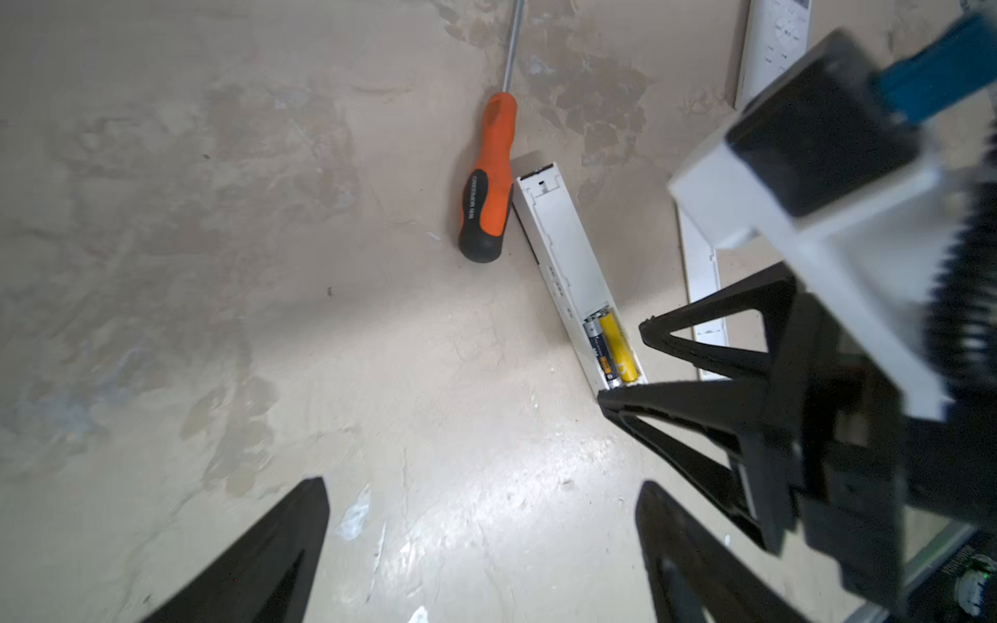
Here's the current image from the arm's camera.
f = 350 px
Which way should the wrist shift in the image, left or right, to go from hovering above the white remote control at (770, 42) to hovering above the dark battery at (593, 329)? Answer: left
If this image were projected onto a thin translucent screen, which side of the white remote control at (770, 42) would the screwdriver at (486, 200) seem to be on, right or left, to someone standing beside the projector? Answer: left
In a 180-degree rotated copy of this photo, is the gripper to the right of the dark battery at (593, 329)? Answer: yes
